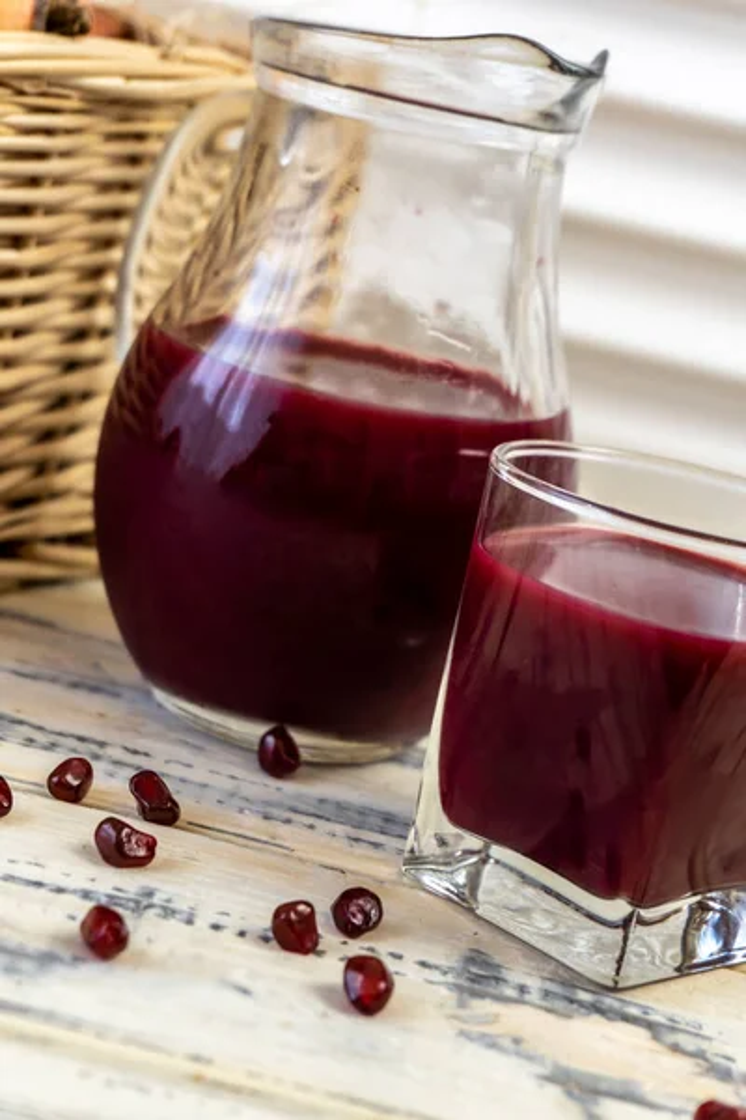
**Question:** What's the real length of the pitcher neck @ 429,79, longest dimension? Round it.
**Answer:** Approx. 7 cm

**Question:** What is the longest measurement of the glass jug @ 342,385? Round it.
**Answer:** Approx. 16 cm

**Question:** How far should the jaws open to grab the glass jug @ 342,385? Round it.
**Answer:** Approx. 10 cm

